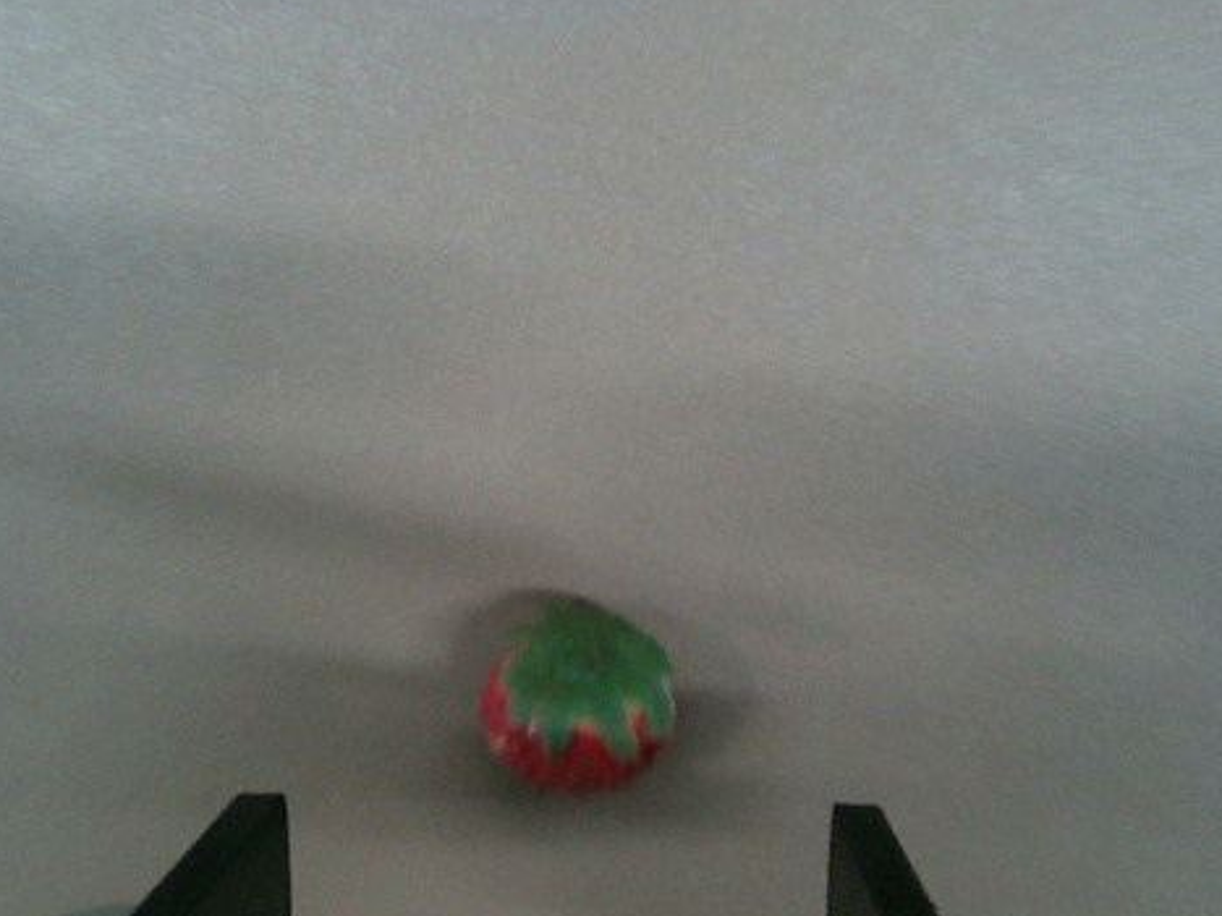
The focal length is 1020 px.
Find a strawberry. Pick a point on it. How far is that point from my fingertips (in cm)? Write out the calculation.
Where the fingertips would meet: at (559, 868), depth ≈ 16.4 cm
Strawberry: at (576, 697), depth ≈ 16.7 cm
Ahead = object depth - fingertip depth = 16.7 - 16.4 = 0.3 cm
Right of the fingertips ≈ 0.3 cm
Down from the fingertips ≈ -2.7 cm
Distance = √(ahead² + right² + down²) = √(0.3² + 0.3² + (-2.7)²) = 2.7 cm
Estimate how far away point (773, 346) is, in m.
0.17
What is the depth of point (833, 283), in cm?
16.8
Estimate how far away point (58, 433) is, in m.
0.17
